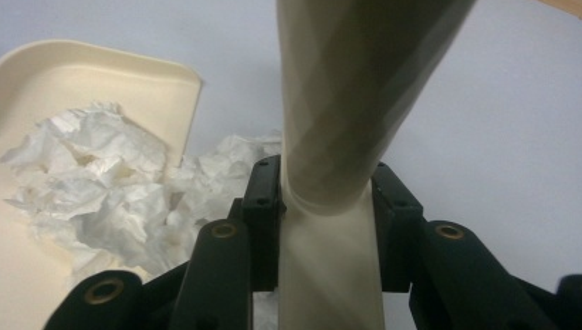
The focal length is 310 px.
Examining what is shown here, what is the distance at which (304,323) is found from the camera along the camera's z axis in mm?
71

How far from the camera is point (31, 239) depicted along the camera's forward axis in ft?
0.52

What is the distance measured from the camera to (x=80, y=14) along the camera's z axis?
22.3 cm

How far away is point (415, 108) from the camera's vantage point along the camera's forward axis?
0.691 feet

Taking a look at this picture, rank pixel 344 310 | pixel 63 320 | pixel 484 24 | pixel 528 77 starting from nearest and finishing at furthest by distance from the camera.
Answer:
pixel 63 320, pixel 344 310, pixel 528 77, pixel 484 24

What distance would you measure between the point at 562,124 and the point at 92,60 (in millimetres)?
327

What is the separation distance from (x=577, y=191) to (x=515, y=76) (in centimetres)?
9.1

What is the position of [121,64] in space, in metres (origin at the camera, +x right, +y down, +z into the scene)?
(-0.116, -0.068, 0.208)

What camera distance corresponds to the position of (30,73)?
0.651ft

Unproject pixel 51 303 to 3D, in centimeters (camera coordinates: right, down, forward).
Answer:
(-11.6, 6.7, 14.6)

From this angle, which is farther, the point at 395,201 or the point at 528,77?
the point at 528,77

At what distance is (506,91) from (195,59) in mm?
224

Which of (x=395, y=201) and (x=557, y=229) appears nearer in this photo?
(x=395, y=201)

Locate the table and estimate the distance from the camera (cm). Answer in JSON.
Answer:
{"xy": [236, 80], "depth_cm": 20.9}

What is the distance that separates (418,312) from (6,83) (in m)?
0.26

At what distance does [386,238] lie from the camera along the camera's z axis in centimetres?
7.9

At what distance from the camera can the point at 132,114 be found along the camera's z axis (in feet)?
0.63

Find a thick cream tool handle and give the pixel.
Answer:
(349, 81)

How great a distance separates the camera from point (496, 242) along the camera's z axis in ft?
0.58
